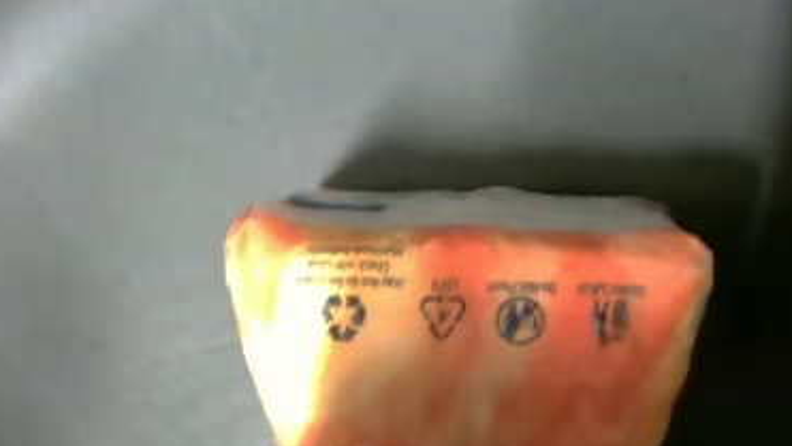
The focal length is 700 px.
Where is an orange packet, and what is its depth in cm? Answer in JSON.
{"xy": [468, 323], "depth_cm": 6.5}
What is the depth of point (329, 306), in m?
0.068
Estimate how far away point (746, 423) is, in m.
0.091
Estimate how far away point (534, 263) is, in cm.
6.5
